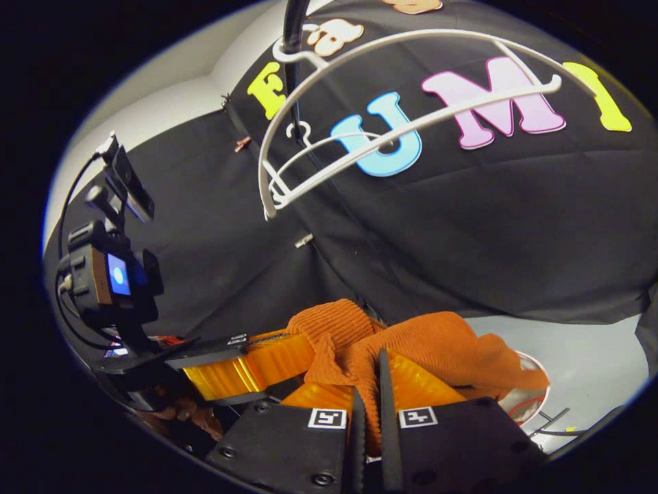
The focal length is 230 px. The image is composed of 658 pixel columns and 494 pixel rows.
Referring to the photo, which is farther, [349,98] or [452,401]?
[349,98]

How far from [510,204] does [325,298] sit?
100.0 cm

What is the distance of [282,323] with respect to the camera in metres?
0.990

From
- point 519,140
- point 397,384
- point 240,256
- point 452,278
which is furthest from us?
point 240,256

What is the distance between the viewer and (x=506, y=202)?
0.490 m

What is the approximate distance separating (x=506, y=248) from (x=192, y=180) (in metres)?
1.425

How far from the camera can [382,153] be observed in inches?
26.29

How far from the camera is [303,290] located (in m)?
1.105

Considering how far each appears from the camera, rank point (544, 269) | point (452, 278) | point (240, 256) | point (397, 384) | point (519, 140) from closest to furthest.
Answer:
point (397, 384), point (519, 140), point (544, 269), point (452, 278), point (240, 256)

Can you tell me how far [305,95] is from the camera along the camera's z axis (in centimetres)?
66.9

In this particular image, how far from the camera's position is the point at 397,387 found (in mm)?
82

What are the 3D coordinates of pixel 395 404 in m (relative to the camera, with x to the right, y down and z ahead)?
(0.024, 0.077, 0.068)

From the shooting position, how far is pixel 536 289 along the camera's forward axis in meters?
0.582

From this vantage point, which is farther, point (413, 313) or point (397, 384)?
point (413, 313)

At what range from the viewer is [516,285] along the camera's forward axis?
644mm

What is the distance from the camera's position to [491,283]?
72.3 cm

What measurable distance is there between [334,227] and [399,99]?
2.412 ft

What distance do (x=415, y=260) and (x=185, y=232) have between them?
1059 millimetres

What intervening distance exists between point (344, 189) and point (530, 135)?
72.8 cm

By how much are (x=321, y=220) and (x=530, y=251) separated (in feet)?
3.112

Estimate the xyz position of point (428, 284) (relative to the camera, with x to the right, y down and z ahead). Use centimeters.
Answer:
(49.3, 21.5, 100.8)

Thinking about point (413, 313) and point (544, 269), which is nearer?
point (544, 269)

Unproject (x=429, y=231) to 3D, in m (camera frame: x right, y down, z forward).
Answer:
(0.377, -0.069, 0.768)
